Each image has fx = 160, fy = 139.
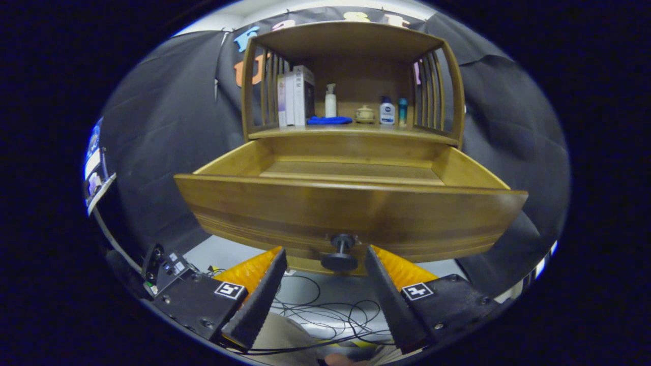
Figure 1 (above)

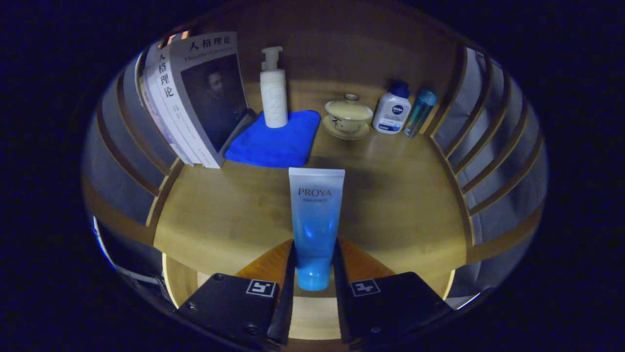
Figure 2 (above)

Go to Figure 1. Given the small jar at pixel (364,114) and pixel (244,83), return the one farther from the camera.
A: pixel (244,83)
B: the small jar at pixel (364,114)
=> B
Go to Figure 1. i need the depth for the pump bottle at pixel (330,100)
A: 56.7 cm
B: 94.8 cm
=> A
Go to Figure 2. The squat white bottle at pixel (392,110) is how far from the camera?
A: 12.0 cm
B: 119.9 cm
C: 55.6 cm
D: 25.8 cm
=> D
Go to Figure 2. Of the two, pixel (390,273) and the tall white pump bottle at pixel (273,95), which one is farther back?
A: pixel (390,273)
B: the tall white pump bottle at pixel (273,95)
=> B
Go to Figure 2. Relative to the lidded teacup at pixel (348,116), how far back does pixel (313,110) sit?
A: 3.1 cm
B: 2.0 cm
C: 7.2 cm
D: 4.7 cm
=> C
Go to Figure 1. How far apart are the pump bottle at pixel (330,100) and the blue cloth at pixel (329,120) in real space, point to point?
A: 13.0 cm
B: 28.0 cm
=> A
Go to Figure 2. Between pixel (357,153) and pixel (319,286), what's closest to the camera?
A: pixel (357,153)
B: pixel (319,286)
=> B
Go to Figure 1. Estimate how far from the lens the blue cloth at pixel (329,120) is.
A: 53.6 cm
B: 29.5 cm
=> A
